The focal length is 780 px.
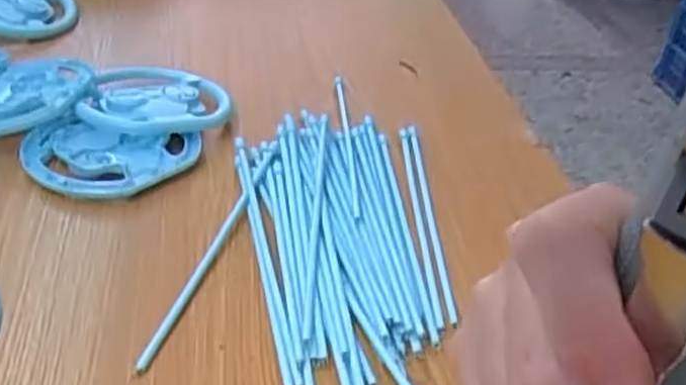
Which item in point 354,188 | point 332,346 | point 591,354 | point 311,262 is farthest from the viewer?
point 354,188

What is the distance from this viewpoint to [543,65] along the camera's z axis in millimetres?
2561

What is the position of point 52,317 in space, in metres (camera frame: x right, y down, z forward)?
(-0.139, 0.060, 0.370)

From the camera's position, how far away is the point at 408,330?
1.223 feet

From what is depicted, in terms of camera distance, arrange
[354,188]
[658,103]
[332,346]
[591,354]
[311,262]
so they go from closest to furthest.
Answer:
[591,354] < [332,346] < [311,262] < [354,188] < [658,103]

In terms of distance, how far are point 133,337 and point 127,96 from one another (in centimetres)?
20.2

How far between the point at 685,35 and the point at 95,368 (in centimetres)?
242.8

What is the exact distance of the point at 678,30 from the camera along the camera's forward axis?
2.387 metres

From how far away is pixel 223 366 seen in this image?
35.6 cm

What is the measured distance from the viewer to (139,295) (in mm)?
389

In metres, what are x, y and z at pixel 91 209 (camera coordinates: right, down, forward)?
(-0.143, 0.010, 0.441)

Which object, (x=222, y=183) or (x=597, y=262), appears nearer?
(x=597, y=262)

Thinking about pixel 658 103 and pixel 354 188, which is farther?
pixel 658 103

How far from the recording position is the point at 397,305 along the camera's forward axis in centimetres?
38.5

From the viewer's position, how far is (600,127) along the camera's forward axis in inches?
87.51

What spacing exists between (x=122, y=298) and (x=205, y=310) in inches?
1.64

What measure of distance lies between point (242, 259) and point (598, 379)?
0.290 m

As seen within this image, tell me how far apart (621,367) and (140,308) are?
0.916 feet

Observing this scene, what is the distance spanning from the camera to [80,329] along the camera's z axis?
0.366 m

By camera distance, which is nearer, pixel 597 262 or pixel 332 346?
pixel 597 262

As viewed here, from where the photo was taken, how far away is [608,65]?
8.586ft

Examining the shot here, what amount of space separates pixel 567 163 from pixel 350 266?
180.7 centimetres

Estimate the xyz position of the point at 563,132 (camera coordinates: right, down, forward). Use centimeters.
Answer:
(61.9, -16.8, 220.2)
